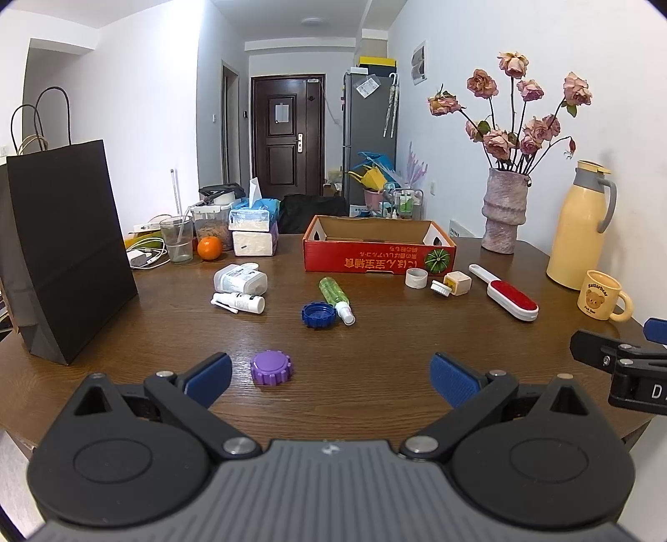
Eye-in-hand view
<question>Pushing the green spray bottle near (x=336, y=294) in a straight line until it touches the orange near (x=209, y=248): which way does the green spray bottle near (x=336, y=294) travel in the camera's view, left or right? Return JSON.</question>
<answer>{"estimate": "left"}</answer>
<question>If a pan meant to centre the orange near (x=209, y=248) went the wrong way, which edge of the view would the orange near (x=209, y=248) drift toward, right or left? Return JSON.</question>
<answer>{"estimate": "left"}</answer>
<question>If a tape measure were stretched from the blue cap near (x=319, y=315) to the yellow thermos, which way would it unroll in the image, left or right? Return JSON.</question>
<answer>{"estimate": "right"}</answer>
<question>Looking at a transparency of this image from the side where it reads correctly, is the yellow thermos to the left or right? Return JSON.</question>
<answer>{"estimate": "right"}</answer>
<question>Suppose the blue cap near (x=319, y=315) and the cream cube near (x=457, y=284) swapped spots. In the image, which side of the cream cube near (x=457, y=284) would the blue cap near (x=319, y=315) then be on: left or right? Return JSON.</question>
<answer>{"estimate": "right"}</answer>
